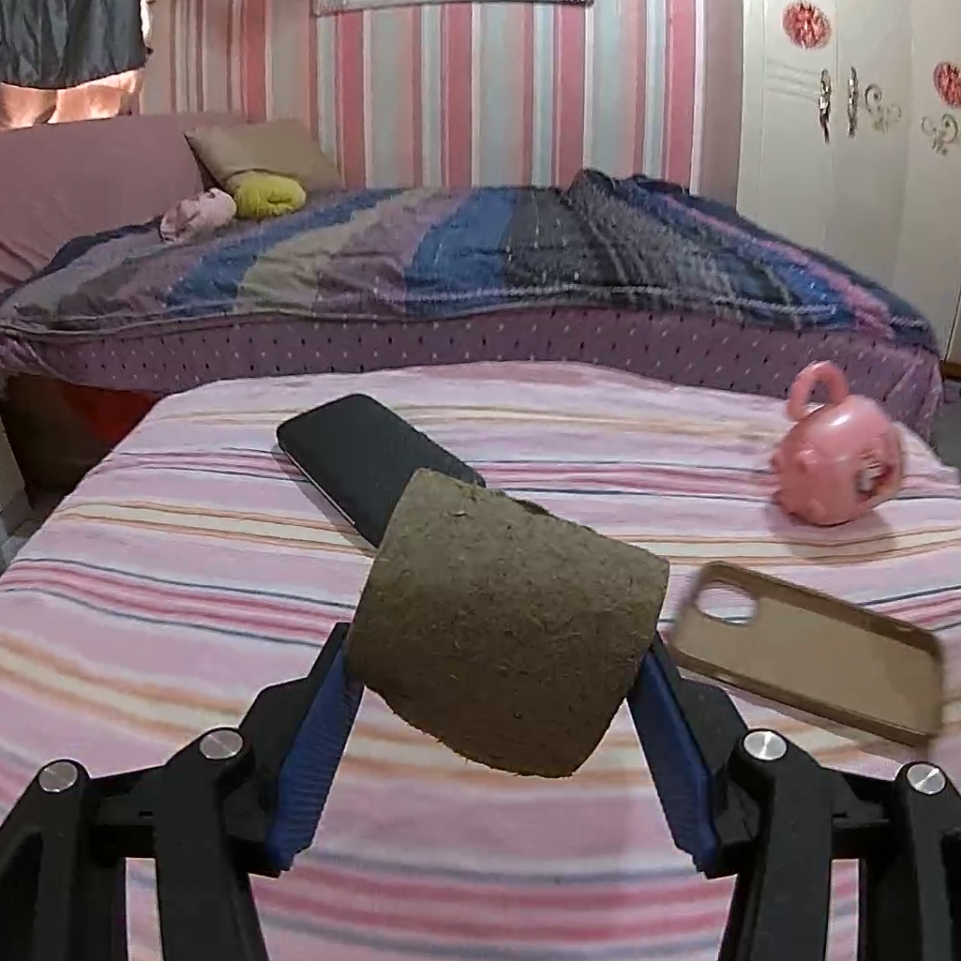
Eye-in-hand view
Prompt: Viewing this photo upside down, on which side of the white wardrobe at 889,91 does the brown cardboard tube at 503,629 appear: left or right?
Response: right

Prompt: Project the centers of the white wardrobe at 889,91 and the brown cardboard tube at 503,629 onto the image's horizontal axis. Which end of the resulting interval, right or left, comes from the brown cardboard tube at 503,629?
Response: left

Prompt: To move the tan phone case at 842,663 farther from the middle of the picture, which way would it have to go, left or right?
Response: right

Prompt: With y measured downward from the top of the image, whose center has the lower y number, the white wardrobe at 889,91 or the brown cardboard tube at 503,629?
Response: the white wardrobe

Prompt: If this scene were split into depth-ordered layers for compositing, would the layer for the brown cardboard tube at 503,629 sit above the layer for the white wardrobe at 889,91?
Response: yes

